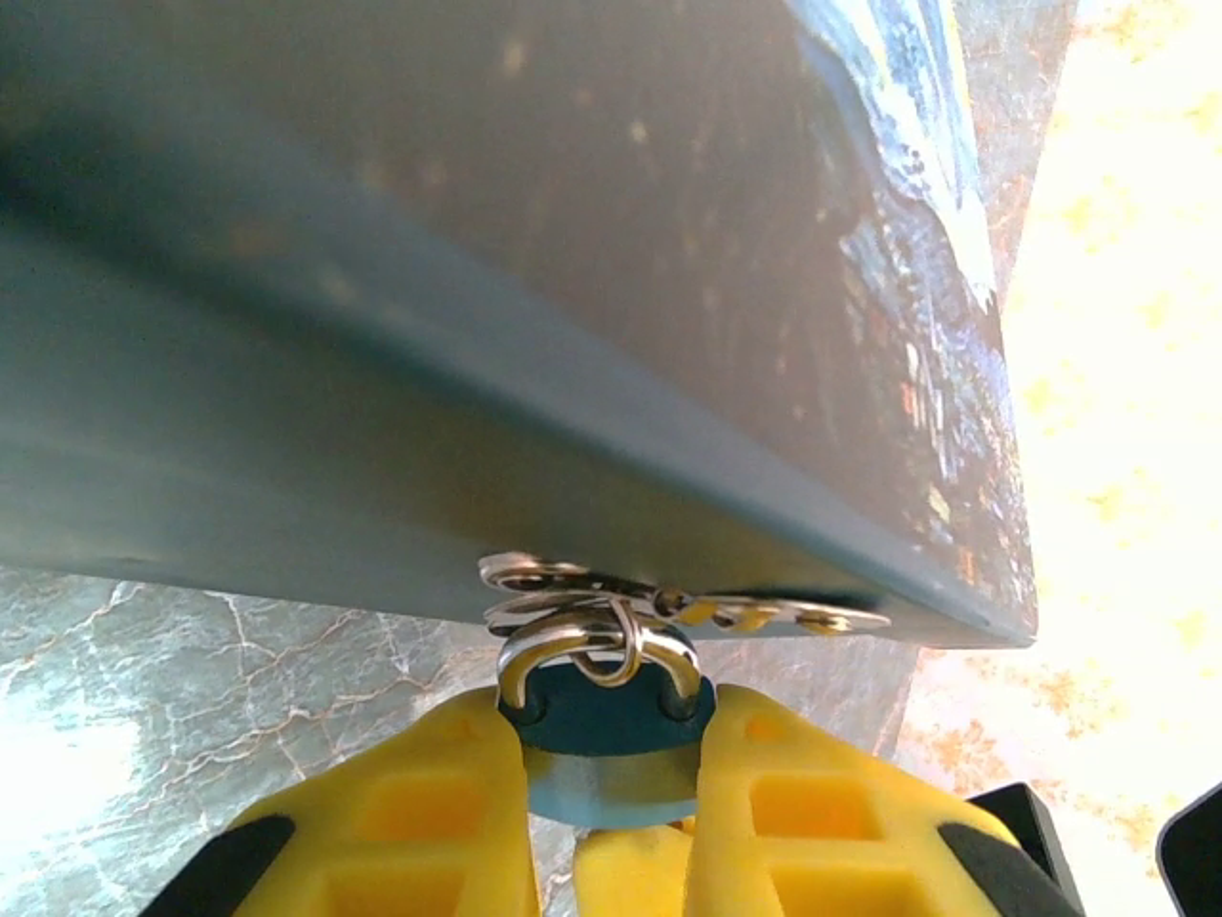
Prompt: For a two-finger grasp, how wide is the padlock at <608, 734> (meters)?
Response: 0.024 meters

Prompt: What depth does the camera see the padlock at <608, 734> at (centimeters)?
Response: 8.5 centimeters

